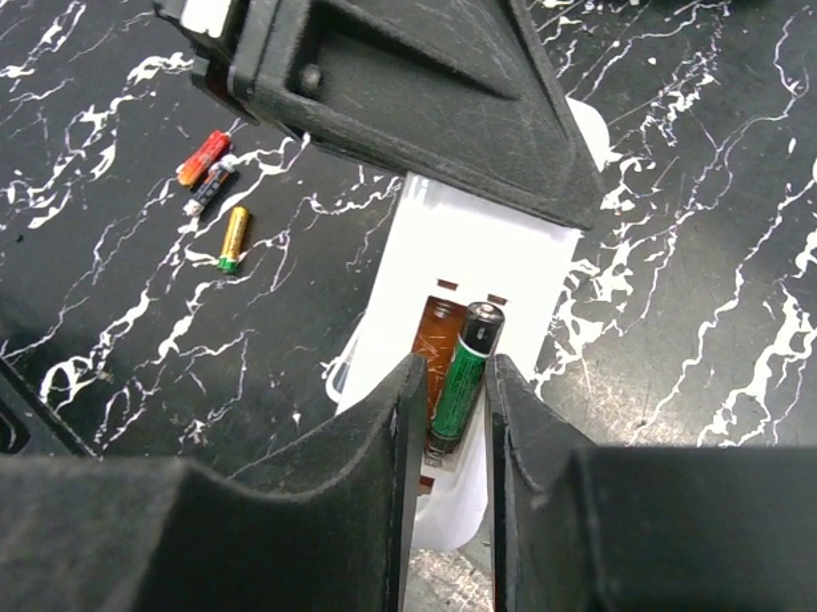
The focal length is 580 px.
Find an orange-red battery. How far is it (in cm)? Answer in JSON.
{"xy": [189, 173], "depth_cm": 37.6}
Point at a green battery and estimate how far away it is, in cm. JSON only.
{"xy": [483, 322], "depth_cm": 14.9}
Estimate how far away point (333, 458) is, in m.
0.081
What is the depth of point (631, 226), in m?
0.347
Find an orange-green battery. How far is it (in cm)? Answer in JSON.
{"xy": [240, 216], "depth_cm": 36.7}
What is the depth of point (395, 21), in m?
0.124
